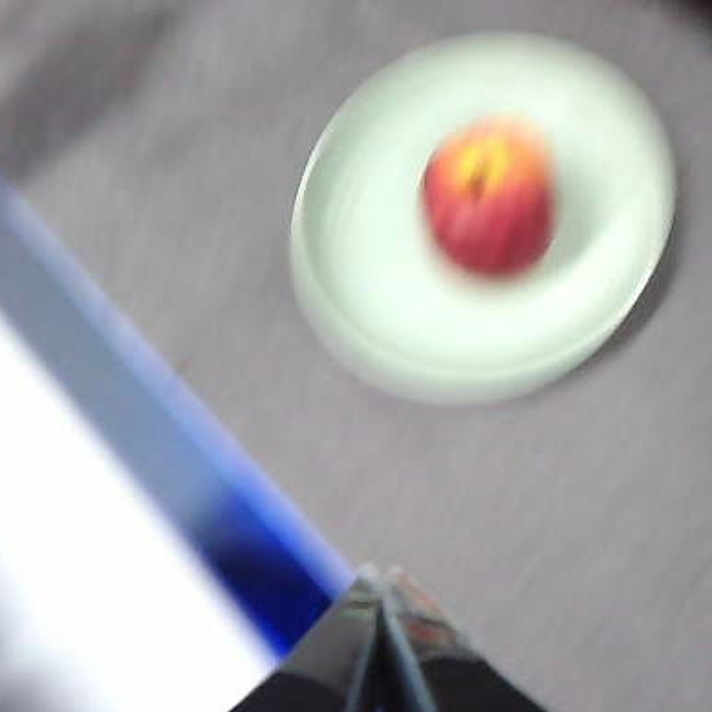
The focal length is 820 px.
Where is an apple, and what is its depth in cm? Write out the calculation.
Location: (487, 194)
Edges: (482, 121), (492, 277)
Size in the image = sqrt((492 - 482)^2 + (277 - 121)^2) = 156 px
Physical size ≈ 7.6 cm
Depth = focal length * physical size / size in the image = 820 * 7.6 / 156 = 39.9 cm
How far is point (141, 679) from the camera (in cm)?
41.7
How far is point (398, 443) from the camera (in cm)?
44.0
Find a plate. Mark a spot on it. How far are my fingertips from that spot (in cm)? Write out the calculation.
Where the fingertips would meet: pixel (381, 596), depth ≈ 13.4 cm
Plate: pixel (387, 295), depth ≈ 46.4 cm
Ahead = object depth - fingertip depth = 46.4 - 13.4 = 33.0 cm
Right of the fingertips ≈ 0.3 cm
Down from the fingertips ≈ -10.6 cm
Total distance = sqrt(ahead^2 + right^2 + down^2) = sqrt(33.0^2 + 0.3^2 + (-10.6)^2) = 34.7 cm
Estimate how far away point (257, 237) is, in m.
0.490
